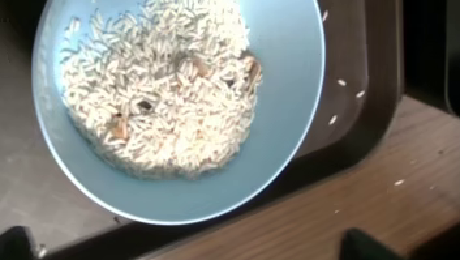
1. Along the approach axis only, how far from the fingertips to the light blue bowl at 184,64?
10 centimetres
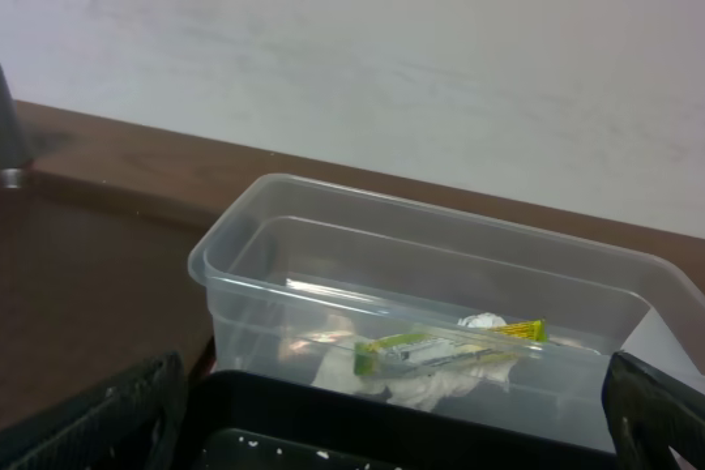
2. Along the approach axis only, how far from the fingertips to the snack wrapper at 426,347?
12 centimetres
